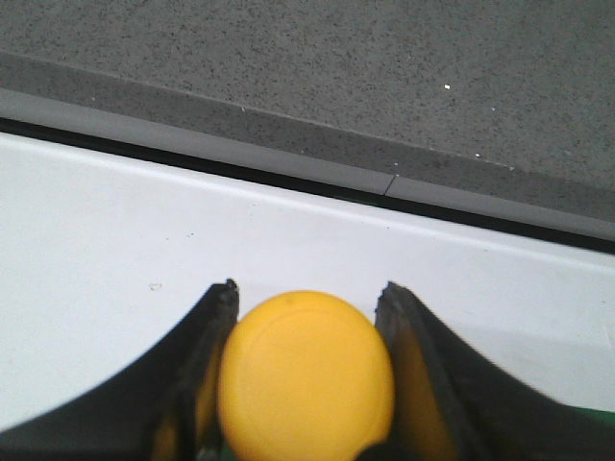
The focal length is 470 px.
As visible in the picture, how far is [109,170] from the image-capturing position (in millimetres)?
410

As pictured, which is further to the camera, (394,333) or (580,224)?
(580,224)

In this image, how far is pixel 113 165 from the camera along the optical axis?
0.413 metres

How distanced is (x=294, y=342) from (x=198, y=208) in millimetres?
321

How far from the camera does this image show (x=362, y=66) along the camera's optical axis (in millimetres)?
407

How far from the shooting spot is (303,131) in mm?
367

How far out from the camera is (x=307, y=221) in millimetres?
423

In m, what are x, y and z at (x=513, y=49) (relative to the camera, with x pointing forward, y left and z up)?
(0.470, -0.203, 0.158)

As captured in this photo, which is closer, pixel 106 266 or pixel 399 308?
pixel 399 308

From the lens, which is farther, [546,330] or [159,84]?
[546,330]

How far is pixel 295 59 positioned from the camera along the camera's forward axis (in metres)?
0.395

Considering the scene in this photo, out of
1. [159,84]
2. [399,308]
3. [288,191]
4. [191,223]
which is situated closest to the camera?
[399,308]

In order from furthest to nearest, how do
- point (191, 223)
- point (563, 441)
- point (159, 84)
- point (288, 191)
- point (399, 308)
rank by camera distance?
point (288, 191) > point (191, 223) > point (159, 84) > point (399, 308) > point (563, 441)

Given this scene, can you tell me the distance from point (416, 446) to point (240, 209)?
0.338 m

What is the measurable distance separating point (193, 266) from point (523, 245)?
1.016 feet

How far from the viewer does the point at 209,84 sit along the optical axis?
1.175ft

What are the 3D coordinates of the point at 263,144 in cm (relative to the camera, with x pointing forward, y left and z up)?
(38.4, 3.6, 5.3)

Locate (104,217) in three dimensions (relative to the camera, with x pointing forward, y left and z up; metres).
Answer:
(0.385, 0.166, -0.007)

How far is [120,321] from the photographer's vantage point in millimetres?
342

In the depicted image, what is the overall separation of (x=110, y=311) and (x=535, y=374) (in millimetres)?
336

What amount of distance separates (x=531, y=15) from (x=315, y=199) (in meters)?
0.319

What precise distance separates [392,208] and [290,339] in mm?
365

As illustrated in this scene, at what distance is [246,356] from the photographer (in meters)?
0.098
